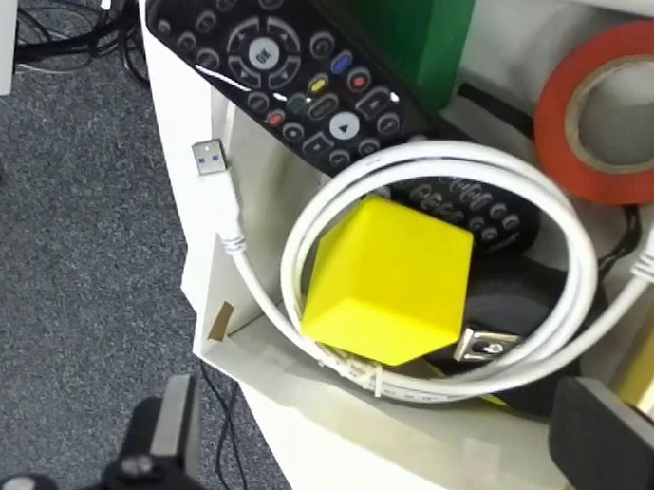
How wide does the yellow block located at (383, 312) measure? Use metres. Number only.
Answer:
0.063
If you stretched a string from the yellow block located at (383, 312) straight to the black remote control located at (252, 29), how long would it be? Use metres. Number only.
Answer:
0.110
